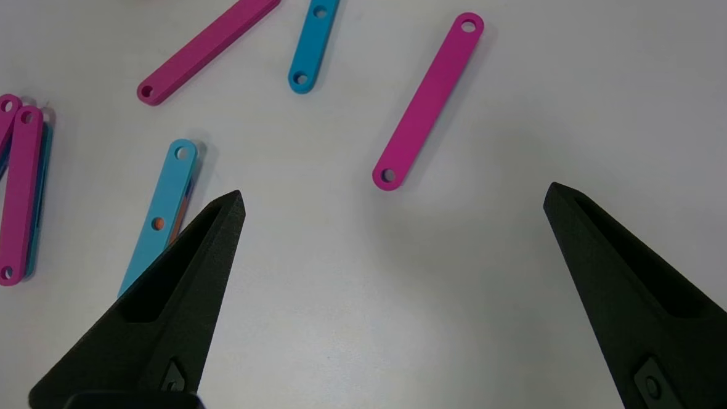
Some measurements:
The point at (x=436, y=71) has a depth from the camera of two hundred sixty millimetres.
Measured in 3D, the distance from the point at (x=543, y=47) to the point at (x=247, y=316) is two hundred sixty-three millimetres.
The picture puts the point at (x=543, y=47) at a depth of two hundred sixty-seven millimetres.
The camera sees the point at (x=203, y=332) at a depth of ninety-one millimetres.
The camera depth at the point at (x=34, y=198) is two hundred eighty-six millimetres.
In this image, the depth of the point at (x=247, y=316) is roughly two hundred fifty-nine millimetres.
